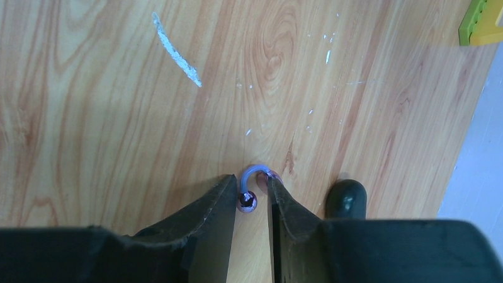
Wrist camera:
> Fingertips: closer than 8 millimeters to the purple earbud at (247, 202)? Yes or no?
no
